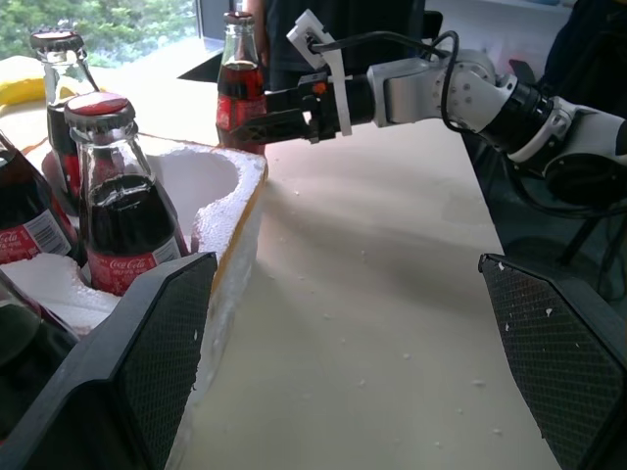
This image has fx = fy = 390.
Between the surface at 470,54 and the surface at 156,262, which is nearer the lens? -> surface at 156,262
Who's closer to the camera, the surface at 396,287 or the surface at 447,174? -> surface at 396,287
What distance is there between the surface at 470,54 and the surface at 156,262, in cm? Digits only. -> 30.6
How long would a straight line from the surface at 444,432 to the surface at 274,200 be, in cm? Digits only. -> 26.5
